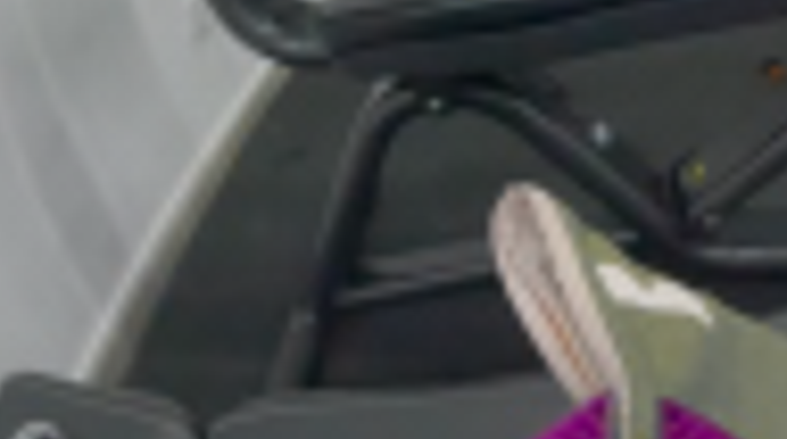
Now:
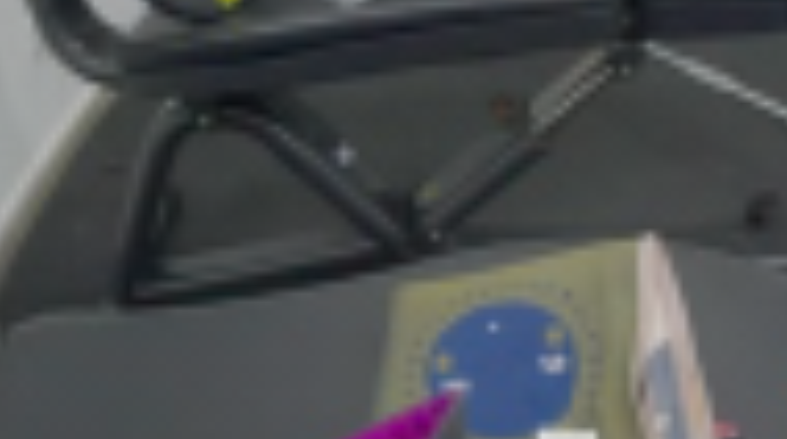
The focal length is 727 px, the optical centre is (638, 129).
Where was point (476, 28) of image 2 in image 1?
out of view
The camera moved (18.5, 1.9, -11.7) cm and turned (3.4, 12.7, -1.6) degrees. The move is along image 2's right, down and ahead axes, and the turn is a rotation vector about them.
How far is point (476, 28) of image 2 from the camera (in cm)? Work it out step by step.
Match in image 1: out of view, so can't triangulate
Depth by eye ~ 83.7 cm
